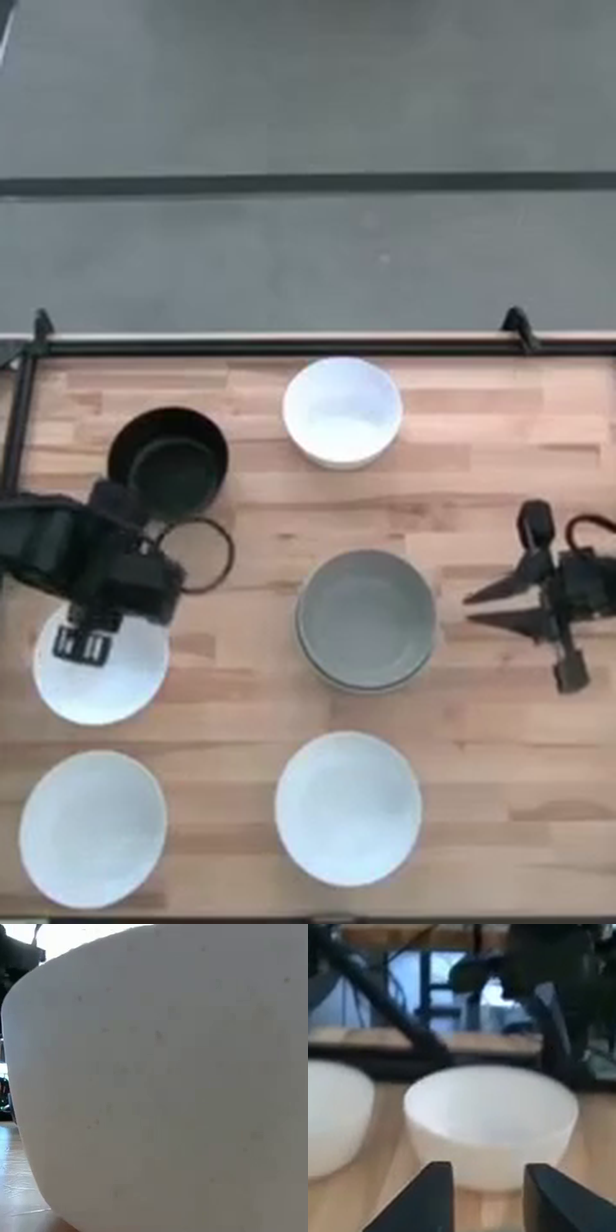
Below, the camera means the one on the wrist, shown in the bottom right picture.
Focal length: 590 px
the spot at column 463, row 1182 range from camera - 0.507 m
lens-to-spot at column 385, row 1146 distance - 0.578 m
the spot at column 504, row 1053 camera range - 0.749 m
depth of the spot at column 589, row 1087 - 0.697 m
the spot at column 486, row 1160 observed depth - 0.486 m
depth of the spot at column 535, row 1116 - 0.563 m
